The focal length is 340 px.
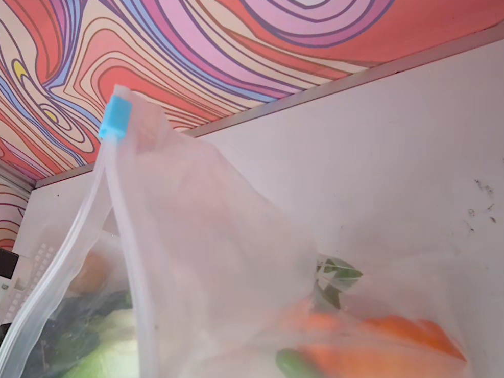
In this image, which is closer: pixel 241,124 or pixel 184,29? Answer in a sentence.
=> From the camera's viewpoint, the closer of pixel 241,124 and pixel 184,29 is pixel 184,29.
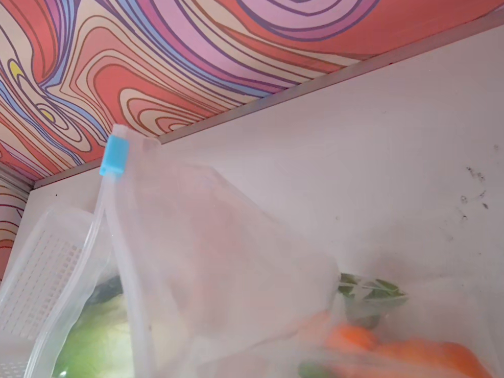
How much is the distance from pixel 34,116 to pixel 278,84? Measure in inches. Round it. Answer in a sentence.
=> The real-world distance between pixel 34,116 and pixel 278,84 is approximately 18 inches.
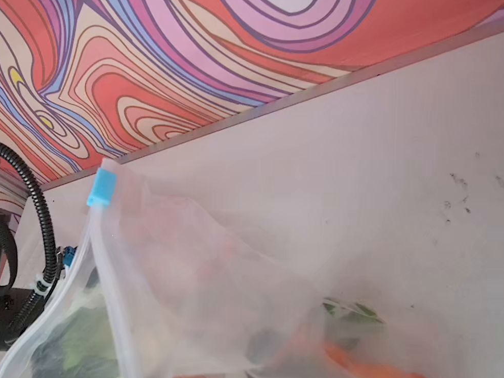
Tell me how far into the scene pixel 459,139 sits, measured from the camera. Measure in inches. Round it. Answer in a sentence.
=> Pixel 459,139 lies at roughly 17 inches from the camera.
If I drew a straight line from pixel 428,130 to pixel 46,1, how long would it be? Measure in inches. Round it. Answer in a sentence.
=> The distance from pixel 428,130 to pixel 46,1 is 20 inches.
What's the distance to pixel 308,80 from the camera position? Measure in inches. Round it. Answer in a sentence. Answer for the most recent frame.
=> In camera coordinates, pixel 308,80 has a depth of 22 inches.
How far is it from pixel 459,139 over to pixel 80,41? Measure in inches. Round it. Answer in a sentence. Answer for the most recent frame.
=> The actual distance between pixel 459,139 and pixel 80,41 is close to 19 inches.
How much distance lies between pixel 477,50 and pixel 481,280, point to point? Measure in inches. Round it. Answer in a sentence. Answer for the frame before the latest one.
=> The distance from pixel 477,50 to pixel 481,280 is 9 inches.
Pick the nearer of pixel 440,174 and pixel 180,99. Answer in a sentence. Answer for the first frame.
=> Of pixel 440,174 and pixel 180,99, the camera is closer to pixel 440,174.
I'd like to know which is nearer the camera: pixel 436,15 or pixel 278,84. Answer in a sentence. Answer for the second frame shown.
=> Of the two, pixel 436,15 and pixel 278,84, the one nearest the camera is pixel 436,15.
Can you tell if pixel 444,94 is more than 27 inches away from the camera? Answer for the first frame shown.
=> no
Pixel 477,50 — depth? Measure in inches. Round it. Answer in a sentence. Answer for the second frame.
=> The distance from the camera to pixel 477,50 is 18 inches.
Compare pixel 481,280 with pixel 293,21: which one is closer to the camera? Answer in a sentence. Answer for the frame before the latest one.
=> Between pixel 293,21 and pixel 481,280, the nearer to the camera turns out to be pixel 481,280.
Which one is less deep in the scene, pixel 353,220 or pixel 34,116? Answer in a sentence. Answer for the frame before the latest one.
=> Of pixel 353,220 and pixel 34,116, nearest the camera position is pixel 353,220.
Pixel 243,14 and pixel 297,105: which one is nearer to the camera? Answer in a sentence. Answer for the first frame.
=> Pixel 243,14 and pixel 297,105 differ in depth, and the closer of them is pixel 243,14.
